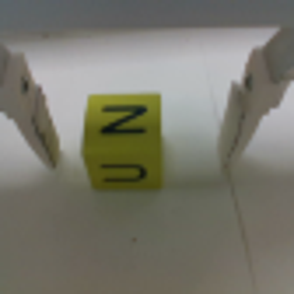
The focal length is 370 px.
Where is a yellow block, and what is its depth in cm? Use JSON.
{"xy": [120, 148], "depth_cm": 15.7}
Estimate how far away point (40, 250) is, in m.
0.170
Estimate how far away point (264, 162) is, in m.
0.190
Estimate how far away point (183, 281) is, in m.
0.159
